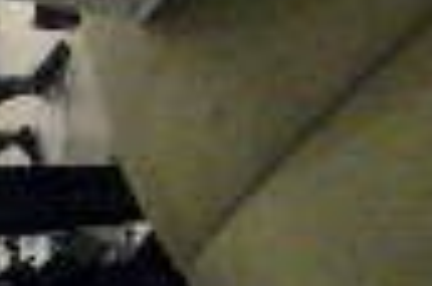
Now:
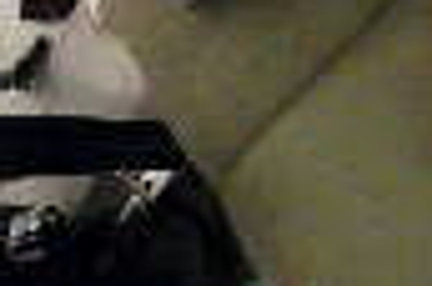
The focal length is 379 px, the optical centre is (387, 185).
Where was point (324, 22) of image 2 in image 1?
[315, 49]
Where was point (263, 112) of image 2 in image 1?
[230, 184]
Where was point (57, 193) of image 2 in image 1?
hidden
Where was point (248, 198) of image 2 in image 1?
out of view
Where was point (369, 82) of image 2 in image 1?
[385, 157]
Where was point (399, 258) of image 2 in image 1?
out of view
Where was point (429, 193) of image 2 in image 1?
out of view
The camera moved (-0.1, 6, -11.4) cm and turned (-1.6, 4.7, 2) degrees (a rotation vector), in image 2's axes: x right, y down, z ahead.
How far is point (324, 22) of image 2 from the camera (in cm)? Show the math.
In image 1: (315, 49)
Lens distortion: too large to triangulate
Depth by eye ≈ 28.6 cm
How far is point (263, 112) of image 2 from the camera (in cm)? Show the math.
In image 1: (230, 184)
Lens distortion: too large to triangulate
Depth by eye ≈ 31.7 cm
